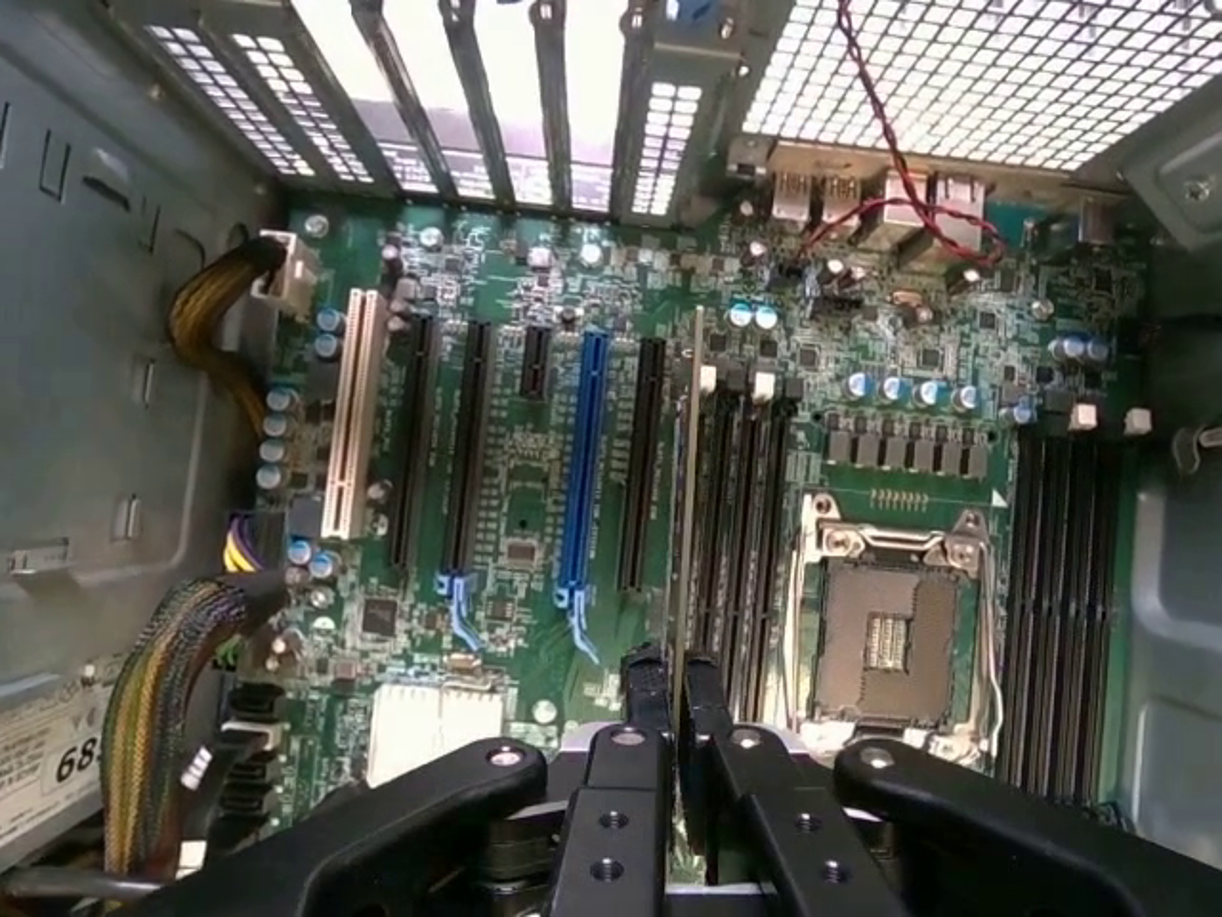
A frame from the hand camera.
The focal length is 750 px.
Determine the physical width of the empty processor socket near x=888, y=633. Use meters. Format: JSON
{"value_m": 0.048}
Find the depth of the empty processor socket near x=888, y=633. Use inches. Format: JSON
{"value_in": 10.7}
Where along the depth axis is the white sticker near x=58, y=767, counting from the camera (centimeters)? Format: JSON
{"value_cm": 19.0}
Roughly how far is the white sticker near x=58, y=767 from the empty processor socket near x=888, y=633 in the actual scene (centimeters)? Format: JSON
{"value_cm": 25.5}
